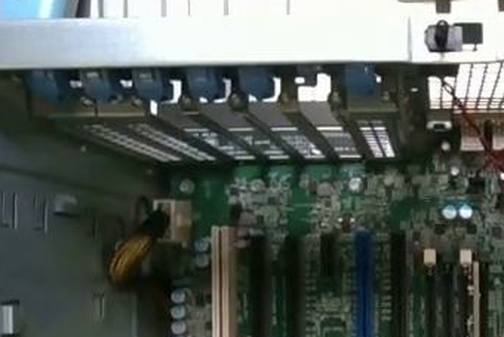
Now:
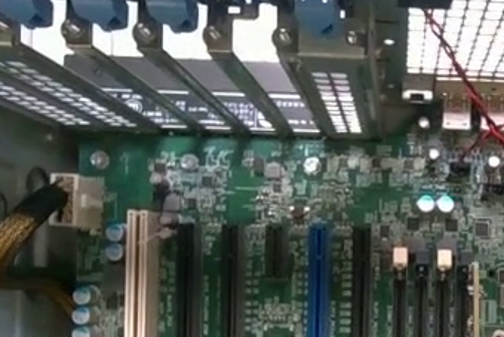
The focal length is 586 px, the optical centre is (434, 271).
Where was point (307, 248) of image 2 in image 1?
[354, 252]
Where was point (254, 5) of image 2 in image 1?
[314, 76]
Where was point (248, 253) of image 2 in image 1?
[306, 257]
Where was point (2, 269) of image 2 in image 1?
[129, 276]
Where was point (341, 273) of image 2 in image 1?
[382, 272]
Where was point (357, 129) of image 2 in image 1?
[392, 154]
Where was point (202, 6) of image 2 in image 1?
[277, 79]
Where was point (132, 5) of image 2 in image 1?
[227, 82]
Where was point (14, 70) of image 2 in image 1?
[138, 129]
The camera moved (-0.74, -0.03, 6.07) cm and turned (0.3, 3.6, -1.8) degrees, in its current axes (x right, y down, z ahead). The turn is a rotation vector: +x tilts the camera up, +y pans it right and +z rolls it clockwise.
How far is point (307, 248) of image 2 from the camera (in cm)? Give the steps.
In image 1: (354, 252)
Lens distortion: small
Corrected for the turn = (354, 252) rotated by (-0.3, -3.6, 1.8) degrees = (317, 252)
Shift in x = 317 - 307 = 10 px
Pixels from centre = 317 - 434 = -117 px
Depth = (focal length × move right - pixels from centre × move ahead) / shift = (586 × (-0.74) - (-117) × 6.07) / 10 = (-433.64 - (-710.19)) / 10 = 276.55 / 10 = 27.7 cm
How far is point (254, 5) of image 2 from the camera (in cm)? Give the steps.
In image 1: (314, 76)
Lens distortion: small
Corrected for the turn = (314, 76) rotated by (-0.3, -3.6, 1.8) degrees = (282, 72)
Shift in y = 72 - 5 = 67 px
Pixels from centre = 72 - 271 = -199 px
Depth = (focal length × move down - pixels from centre × move ahead) / shift = (586 × (-0.03) - (-199) × 6.07) / 67 = (-17.58 - (-1207.93)) / 67 = 1190.35 / 67 = 17.8 cm
